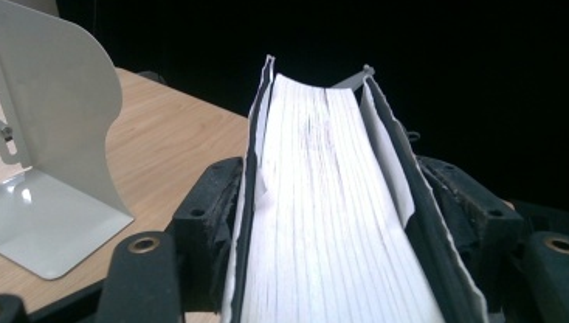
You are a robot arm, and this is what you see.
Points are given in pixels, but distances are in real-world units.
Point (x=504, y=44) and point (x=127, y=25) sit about 1396 mm from each other.
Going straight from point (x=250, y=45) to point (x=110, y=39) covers 703 mm.
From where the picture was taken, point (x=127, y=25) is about 1436 mm away.
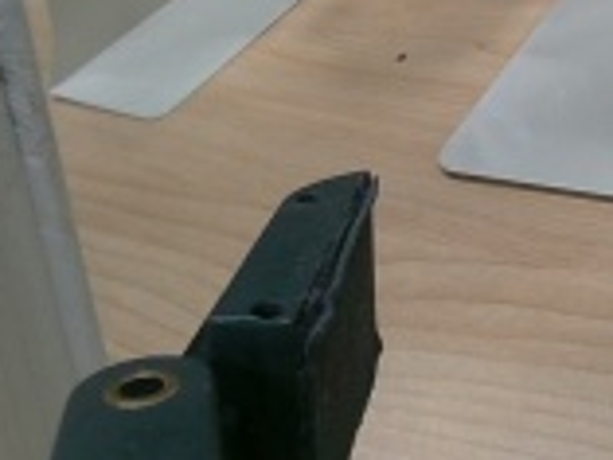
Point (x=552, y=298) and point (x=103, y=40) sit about 296 mm from each other.
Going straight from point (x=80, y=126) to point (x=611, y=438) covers 283 mm.
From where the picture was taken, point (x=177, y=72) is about 388 mm away.
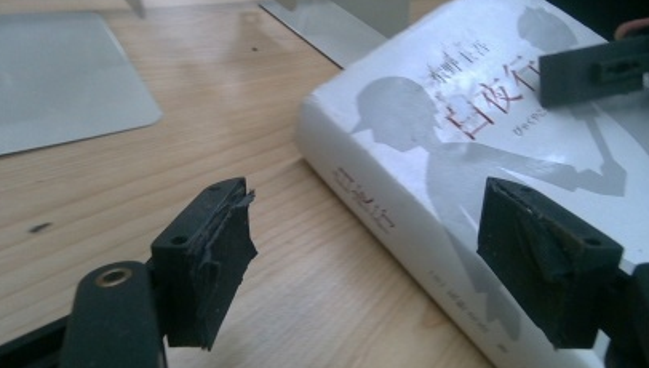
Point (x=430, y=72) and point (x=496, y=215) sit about 99 mm from each other.
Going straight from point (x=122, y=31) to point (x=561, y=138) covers 282 mm.
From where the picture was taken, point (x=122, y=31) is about 246 mm away.
